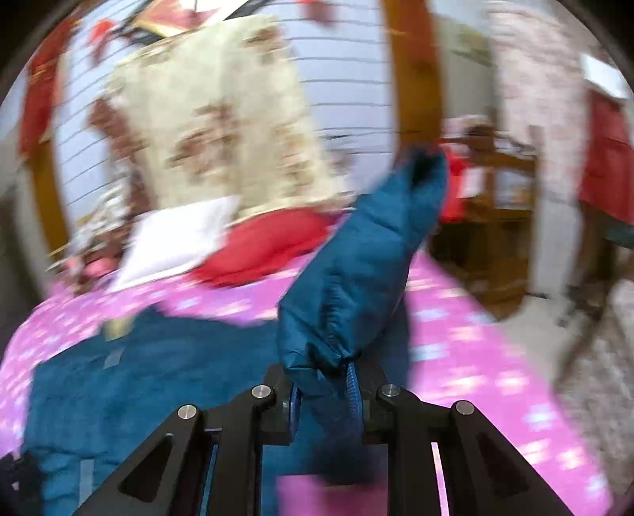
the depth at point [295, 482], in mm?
roughly 190 mm
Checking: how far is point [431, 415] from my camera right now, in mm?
roughly 70 mm
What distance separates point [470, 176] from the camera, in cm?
roughly 80.9 cm
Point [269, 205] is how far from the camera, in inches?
roughly 36.8 in
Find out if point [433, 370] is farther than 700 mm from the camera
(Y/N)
N
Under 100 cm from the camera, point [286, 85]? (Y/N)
Y
